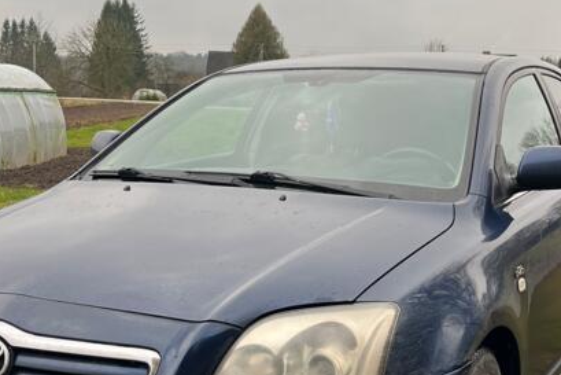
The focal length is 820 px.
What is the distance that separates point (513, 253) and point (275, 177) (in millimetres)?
892

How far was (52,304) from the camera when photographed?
7.00ft

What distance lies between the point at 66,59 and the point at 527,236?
76.3m

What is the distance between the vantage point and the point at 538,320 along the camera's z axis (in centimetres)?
302

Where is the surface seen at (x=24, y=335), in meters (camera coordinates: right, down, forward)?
(-0.63, 0.36, 2.07)

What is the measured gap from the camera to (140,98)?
64.9 m

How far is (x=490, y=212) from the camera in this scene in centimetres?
287

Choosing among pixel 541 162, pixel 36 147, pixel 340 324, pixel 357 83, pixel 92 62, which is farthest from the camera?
pixel 92 62

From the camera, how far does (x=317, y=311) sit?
2104mm

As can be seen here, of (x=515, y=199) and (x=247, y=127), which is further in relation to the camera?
(x=247, y=127)

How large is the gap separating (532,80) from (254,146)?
4.74 ft

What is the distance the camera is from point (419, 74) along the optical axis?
11.6ft

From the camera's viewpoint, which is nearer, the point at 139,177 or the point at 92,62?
the point at 139,177

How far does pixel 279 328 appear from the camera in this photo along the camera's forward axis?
2.06 m

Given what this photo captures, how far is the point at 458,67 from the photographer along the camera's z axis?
140 inches

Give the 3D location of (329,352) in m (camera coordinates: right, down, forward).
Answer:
(0.12, 0.41, 2.06)

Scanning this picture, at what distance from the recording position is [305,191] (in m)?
2.94

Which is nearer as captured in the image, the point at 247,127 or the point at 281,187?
the point at 281,187

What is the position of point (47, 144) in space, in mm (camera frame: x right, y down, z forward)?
(-5384, -990, 19197)

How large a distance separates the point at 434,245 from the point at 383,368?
540 millimetres

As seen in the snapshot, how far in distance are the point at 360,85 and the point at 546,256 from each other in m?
1.05

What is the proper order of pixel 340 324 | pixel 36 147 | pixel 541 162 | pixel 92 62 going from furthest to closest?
pixel 92 62 → pixel 36 147 → pixel 541 162 → pixel 340 324

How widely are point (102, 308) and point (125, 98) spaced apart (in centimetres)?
7038
